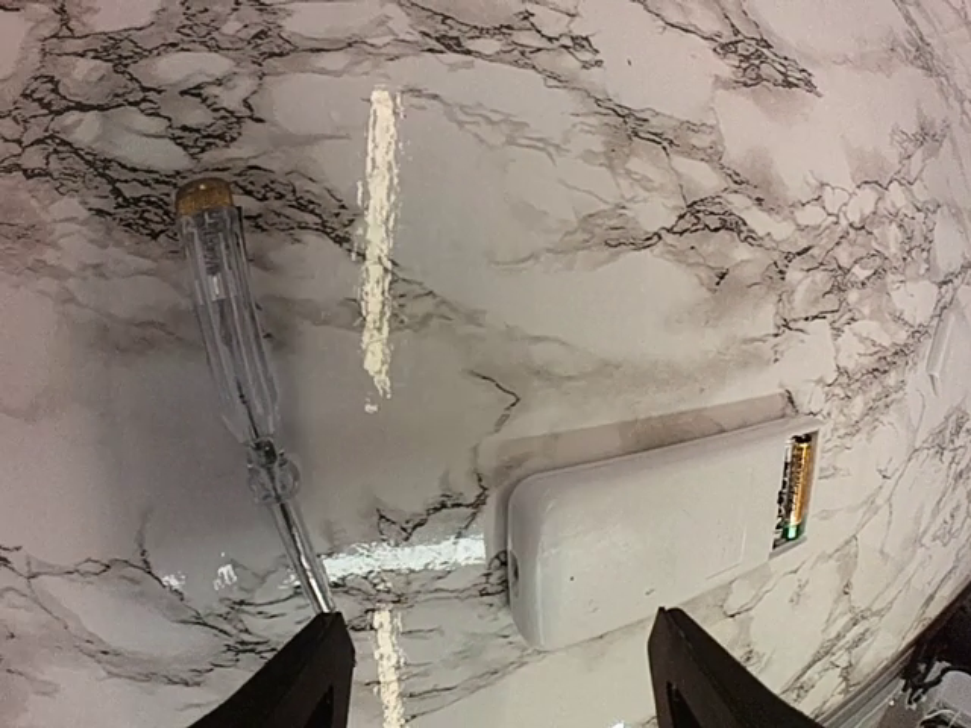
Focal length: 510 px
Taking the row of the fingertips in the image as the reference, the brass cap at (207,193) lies above it.
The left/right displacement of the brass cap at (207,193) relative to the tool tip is 6.5cm to the left.
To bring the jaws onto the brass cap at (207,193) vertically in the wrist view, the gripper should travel 8.4cm up.
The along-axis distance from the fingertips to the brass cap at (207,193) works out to 4.0cm.
